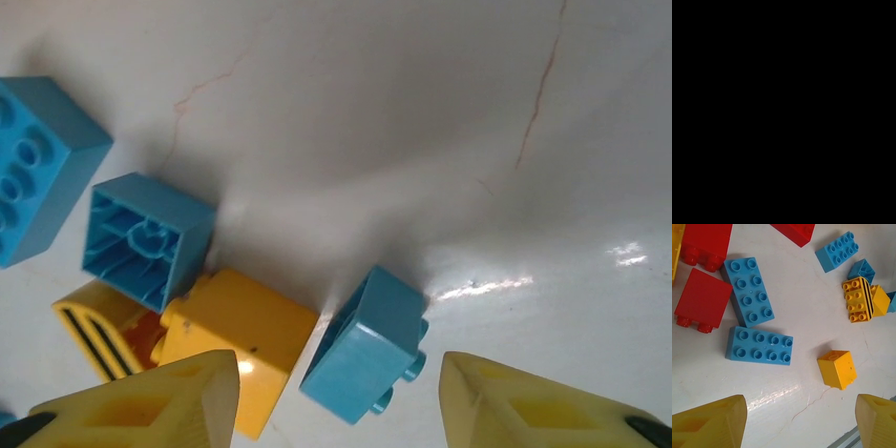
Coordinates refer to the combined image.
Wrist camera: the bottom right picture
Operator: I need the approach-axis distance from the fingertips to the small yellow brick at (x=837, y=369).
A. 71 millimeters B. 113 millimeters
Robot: B
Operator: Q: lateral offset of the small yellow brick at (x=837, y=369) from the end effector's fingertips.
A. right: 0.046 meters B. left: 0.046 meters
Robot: A
